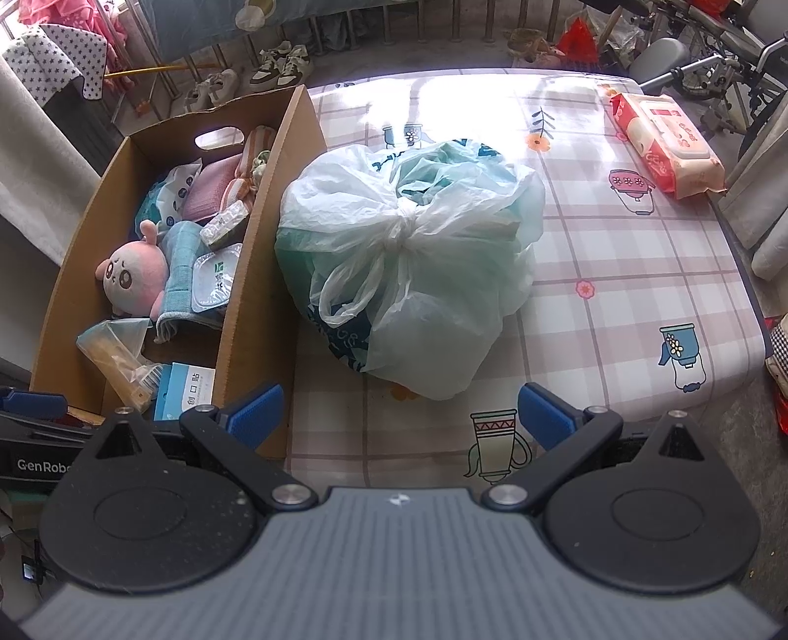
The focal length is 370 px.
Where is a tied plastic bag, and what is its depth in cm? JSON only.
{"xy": [414, 256], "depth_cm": 24.8}
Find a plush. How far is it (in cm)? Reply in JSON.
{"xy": [133, 276], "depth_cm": 34.0}
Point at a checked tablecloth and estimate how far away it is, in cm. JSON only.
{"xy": [616, 276], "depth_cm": 33.1}
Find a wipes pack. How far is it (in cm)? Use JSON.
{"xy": [665, 143], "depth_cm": 34.5}
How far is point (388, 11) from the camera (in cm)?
123.8
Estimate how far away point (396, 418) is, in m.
0.301
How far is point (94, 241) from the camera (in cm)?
36.8
